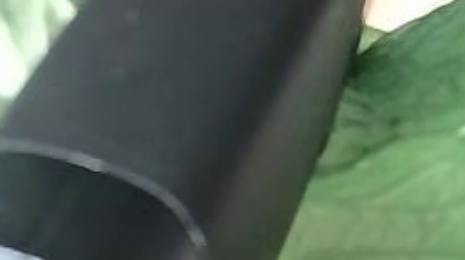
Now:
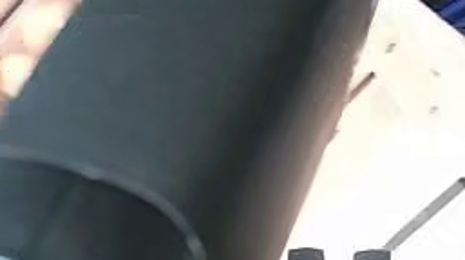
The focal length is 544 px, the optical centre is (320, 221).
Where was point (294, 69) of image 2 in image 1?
on the gripper
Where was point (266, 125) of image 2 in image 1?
on the gripper
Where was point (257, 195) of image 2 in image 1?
on the gripper
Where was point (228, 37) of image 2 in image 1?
on the gripper
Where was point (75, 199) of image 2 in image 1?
on the gripper
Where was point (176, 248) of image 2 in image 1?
on the gripper
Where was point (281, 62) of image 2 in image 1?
on the gripper
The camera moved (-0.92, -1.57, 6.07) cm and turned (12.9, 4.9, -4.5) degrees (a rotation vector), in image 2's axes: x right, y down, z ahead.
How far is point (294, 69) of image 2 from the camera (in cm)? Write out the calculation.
Match in image 1: it moves with the camera, so can't triangulate
Depth ~ 7.1 cm
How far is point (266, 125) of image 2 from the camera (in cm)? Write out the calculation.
Match in image 1: it moves with the camera, so can't triangulate
Depth ~ 6.7 cm
